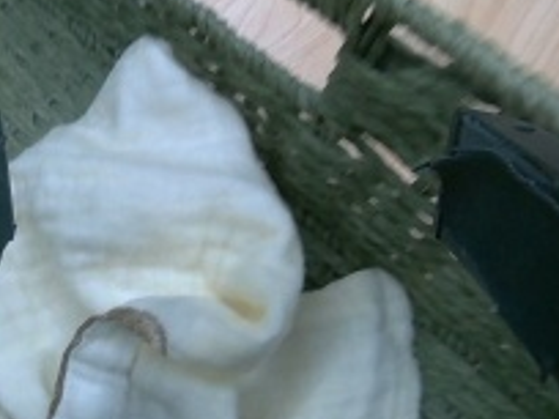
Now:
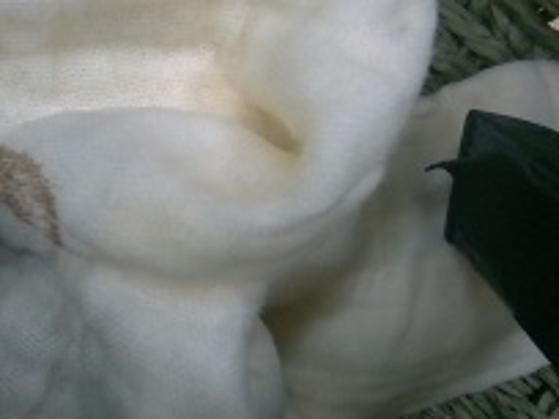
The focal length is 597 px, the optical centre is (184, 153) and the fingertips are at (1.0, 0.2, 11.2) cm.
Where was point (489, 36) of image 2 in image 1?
[340, 264]
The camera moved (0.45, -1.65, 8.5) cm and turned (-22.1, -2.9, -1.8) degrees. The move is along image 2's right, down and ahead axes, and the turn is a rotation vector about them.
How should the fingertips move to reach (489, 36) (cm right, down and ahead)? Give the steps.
Same point in image 1: (340, 264)
Lens distortion: small
Corrected for the turn = (340, 264) rotated by (22.1, 2.9, 1.8) degrees = (373, 36)
Disparity in x = 373 − 489 = -116 px
Pixels from centre = 373 − 184 = 189 px
Depth = (focal length × move right − pixels from centre × move ahead) ÷ disparity = (597 × 0.45 − 189 × 8.5) ÷ (-116) = (268.65 − 1606.5) ÷ (-116) = -1337.85 ÷ (-116) = 11.5 cm
Right of the camera = (x − centre x) × depth ÷ focal length = (489 − 184) × 11.5 ÷ 597 = 5.9 cm
Down from the camera = (y − centre y) × depth ÷ focal length = (36 − 153) × 11.5 ÷ 597 = -2.3 cm
Offset = (right, down, depth) − fingertips = (5.9, -2.3, 11.5) − (1.0, 0.2, 11.2) = (4.9, -2.5, 0.3) cm
Would closing now pinch that exact spot? no
